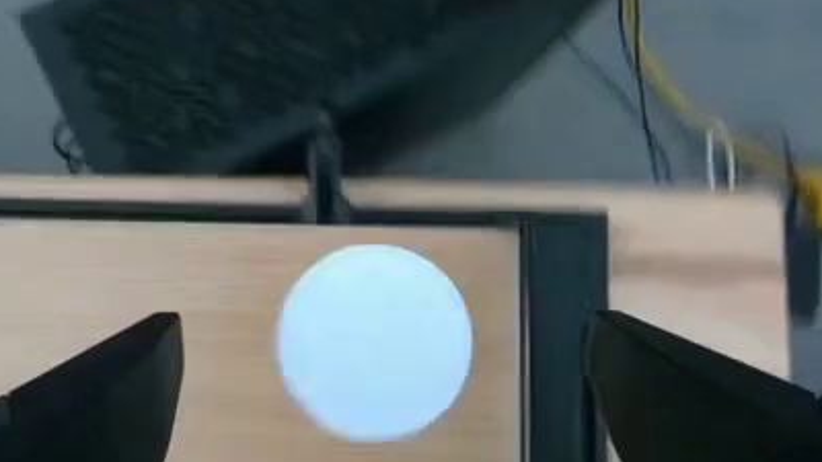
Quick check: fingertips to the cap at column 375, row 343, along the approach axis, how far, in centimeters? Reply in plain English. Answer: The gripper's remaining advance to be level with the cap at column 375, row 343 is 3 cm.
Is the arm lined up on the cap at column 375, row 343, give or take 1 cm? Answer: No.
